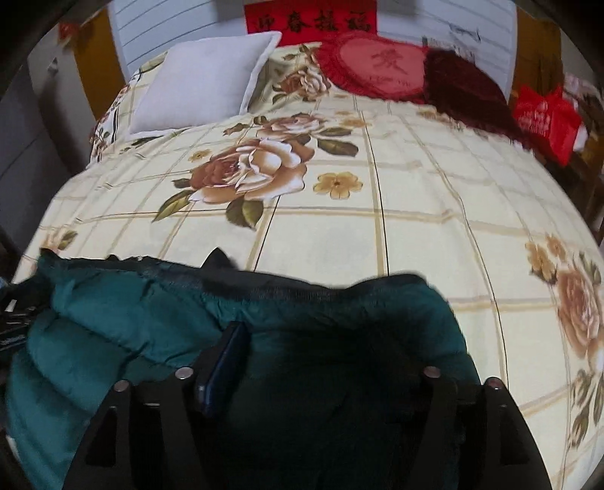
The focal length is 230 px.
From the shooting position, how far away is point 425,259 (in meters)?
0.18

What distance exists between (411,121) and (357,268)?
1.297 ft

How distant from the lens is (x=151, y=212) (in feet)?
0.86

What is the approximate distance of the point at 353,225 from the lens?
21.1cm

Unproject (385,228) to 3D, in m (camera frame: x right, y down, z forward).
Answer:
(0.076, -0.037, 0.206)

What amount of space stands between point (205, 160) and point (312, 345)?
13.44 inches

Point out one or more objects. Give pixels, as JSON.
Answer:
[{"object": "red bag", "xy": [547, 121]}]

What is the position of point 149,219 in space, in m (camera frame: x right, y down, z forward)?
(-0.202, -0.063, 0.252)

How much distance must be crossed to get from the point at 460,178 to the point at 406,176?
0.09 metres

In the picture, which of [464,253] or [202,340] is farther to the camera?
[464,253]

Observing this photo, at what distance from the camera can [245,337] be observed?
109 millimetres

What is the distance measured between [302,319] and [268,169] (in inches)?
9.10

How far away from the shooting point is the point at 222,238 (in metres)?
0.22

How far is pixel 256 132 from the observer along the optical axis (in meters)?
0.36

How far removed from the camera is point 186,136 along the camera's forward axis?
0.42m

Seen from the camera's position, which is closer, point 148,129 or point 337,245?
point 337,245

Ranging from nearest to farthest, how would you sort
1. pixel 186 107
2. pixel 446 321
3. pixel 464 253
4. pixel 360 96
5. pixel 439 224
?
1. pixel 446 321
2. pixel 464 253
3. pixel 439 224
4. pixel 186 107
5. pixel 360 96

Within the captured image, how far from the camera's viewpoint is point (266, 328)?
11.5 cm
